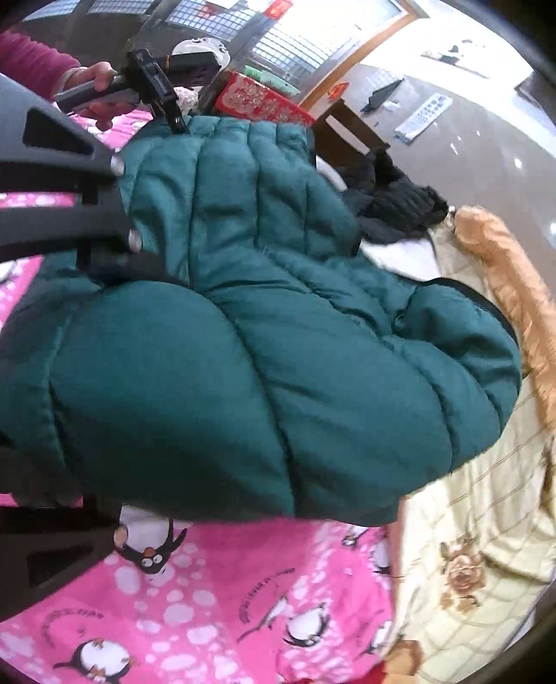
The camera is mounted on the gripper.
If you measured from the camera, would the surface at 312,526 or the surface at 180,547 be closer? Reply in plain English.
Of the surface at 312,526 and the surface at 180,547, the shallower in depth is the surface at 180,547.

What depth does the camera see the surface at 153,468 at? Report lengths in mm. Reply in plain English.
By my estimate, the surface at 153,468 is 60 mm from the camera.

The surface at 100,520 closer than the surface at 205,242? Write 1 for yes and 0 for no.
1

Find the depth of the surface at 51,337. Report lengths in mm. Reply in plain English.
Along the camera's viewing axis, the surface at 51,337 is 68 mm out.

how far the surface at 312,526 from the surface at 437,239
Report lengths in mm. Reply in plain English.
The 3D distance between the surface at 312,526 and the surface at 437,239 comes to 869 mm.

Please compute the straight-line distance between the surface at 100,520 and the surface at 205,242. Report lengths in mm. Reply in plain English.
The surface at 100,520 and the surface at 205,242 are 155 mm apart.

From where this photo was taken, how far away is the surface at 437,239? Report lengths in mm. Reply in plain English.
Measured from the camera, the surface at 437,239 is 637 mm away.

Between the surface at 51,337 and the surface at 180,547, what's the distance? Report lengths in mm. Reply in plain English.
As the crow flies, the surface at 51,337 to the surface at 180,547 is 134 mm.

